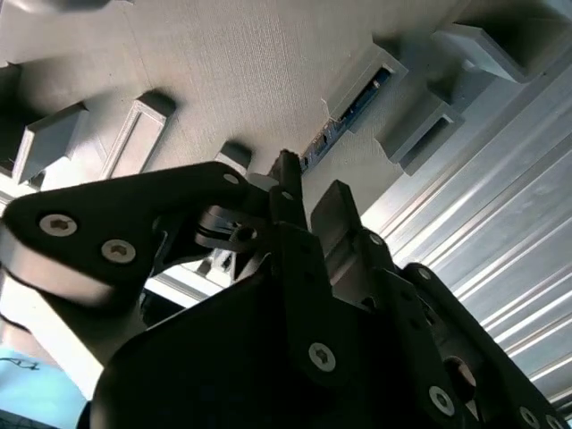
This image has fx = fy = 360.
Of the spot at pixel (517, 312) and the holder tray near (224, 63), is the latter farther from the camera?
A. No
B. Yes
A. No
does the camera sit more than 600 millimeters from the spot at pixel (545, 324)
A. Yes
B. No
B. No
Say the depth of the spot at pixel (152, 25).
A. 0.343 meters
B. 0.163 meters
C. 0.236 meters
B. 0.163 meters
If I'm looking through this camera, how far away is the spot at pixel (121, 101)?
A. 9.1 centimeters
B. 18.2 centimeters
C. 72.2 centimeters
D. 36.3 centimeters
B. 18.2 centimeters
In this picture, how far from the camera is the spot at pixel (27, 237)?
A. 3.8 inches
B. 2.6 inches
B. 2.6 inches
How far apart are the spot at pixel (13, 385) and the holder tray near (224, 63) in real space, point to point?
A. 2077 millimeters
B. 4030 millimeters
A. 2077 millimeters
